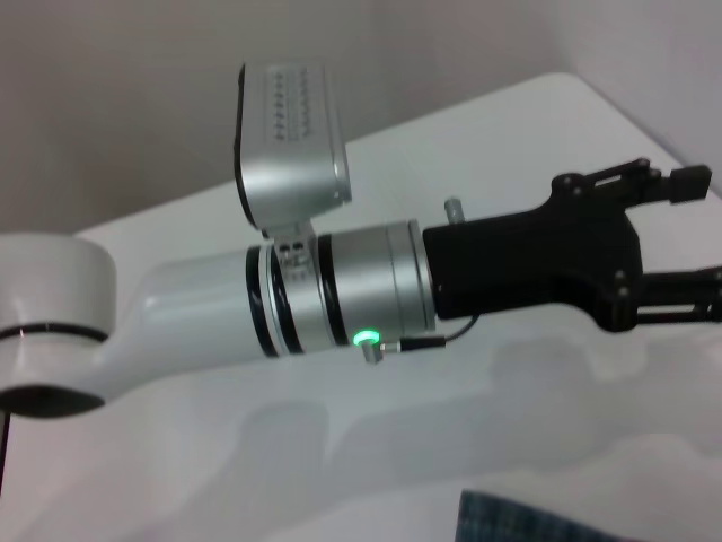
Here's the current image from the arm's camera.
(1) Work out how far the spot at <477, 333> is from the camera's viewpoint. Reply in plain English.
Solution: Estimated at 0.492 m.
(2) Which one's further back, the spot at <47, 178> or the spot at <300, 160>? Reply in plain English.
Solution: The spot at <47, 178> sits farther back.
(3) Roughly how much farther back than the spot at <147, 478> is the spot at <512, 64>? Reply in plain English.
Solution: Roughly 0.348 m.
(4) What's the range from the camera to the spot at <301, 258>? Reply in plain English.
Solution: 0.276 m.
(5) Depth estimate for the spot at <141, 364>, please. Reply in plain English.
Solution: It's roughly 0.282 m from the lens.
